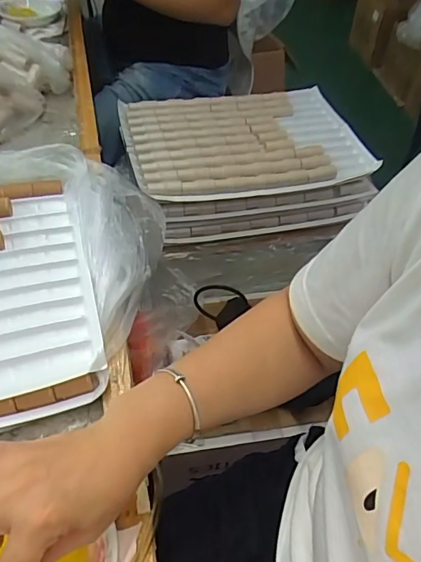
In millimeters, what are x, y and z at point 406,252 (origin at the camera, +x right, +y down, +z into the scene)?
(106, -16, 255)

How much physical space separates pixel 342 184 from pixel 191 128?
0.31 metres

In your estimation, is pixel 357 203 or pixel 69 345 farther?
pixel 357 203

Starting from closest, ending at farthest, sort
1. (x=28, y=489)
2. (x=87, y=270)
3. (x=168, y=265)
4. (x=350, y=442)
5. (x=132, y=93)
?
(x=350, y=442)
(x=28, y=489)
(x=87, y=270)
(x=168, y=265)
(x=132, y=93)

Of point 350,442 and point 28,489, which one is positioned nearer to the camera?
point 350,442

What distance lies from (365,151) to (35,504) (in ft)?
2.77

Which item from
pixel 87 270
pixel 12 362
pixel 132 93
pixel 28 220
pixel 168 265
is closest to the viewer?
pixel 12 362

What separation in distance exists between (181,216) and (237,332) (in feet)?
1.55

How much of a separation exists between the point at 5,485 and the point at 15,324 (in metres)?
0.20

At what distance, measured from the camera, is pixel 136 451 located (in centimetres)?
32.4

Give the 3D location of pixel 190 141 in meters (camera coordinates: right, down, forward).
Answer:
(-0.037, -0.262, 0.889)

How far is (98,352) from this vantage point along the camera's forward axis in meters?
0.44

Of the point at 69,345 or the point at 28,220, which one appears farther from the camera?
the point at 28,220

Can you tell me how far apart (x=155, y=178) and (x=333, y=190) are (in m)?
0.34

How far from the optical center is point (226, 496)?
469 millimetres

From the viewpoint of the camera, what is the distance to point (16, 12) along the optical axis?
104.4 cm

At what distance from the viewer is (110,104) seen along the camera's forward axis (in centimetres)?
101.1

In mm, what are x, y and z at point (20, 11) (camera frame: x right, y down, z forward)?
(-418, -592, 1051)

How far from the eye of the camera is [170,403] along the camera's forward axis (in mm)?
349

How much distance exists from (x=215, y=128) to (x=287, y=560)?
30.01 inches

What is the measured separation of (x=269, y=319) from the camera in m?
0.42

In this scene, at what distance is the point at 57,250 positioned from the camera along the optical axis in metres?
0.55

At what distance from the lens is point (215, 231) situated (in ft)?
2.92
